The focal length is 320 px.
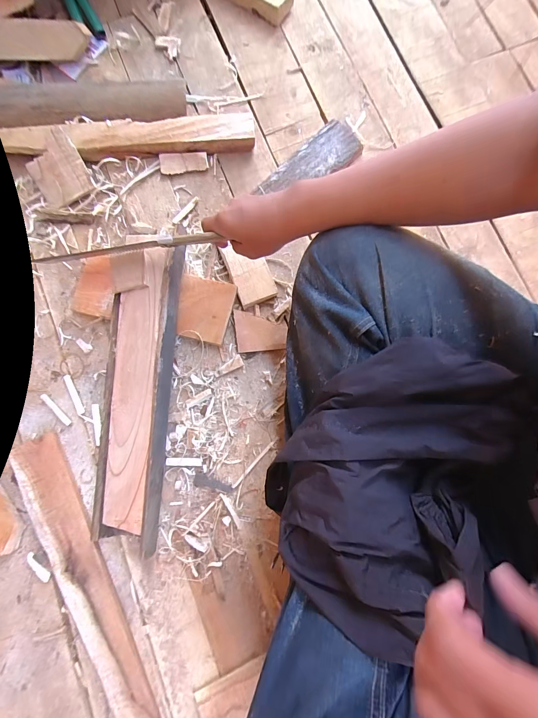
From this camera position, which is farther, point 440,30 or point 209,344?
point 440,30

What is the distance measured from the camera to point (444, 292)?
31.0 centimetres

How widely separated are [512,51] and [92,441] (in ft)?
3.255

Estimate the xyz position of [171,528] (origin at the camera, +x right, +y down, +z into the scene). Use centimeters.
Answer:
(-13.5, 23.6, 44.0)

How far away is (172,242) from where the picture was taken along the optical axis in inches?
15.19

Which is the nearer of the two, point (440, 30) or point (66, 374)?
point (66, 374)

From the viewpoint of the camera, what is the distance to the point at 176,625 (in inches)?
16.71

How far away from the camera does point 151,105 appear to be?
0.530 metres

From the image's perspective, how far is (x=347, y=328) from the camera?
0.321 m

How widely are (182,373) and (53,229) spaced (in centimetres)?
31.1

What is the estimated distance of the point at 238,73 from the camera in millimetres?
566

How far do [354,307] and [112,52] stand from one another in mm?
686

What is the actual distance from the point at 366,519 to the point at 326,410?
0.330 feet

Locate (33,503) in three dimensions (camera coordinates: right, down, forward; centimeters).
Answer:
(-31.3, 19.2, 42.1)

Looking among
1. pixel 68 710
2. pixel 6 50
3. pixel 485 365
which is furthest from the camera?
pixel 6 50

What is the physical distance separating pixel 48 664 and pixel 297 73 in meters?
0.980

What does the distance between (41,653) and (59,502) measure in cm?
19.2

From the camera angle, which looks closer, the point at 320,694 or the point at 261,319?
the point at 320,694

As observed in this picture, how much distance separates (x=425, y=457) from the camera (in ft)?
0.965

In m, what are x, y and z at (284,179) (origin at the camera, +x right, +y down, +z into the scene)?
(0.026, -0.295, 0.520)

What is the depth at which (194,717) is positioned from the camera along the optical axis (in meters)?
0.403

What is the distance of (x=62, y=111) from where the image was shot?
531 millimetres

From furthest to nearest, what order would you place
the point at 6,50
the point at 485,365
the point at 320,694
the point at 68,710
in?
the point at 6,50 > the point at 68,710 > the point at 485,365 > the point at 320,694
